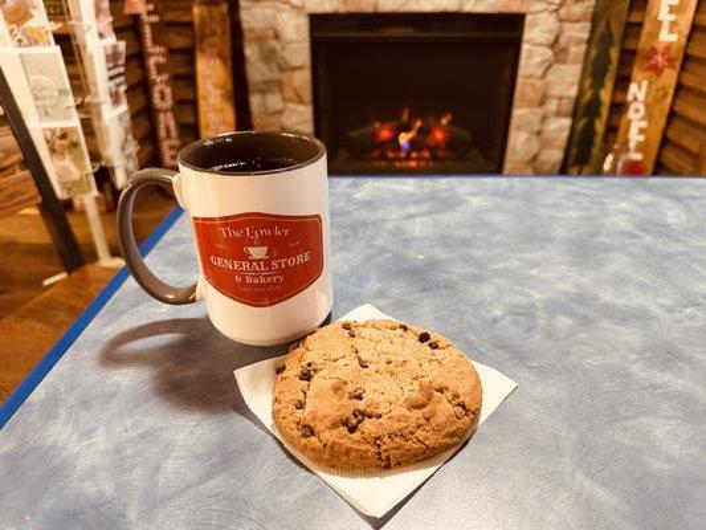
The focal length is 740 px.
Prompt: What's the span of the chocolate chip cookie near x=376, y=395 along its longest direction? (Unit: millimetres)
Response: 108 millimeters

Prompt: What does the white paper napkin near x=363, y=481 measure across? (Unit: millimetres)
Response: 112 millimeters

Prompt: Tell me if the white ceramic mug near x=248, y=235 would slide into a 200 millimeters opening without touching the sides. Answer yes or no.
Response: yes

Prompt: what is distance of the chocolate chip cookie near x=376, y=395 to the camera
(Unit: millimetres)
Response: 387 millimeters

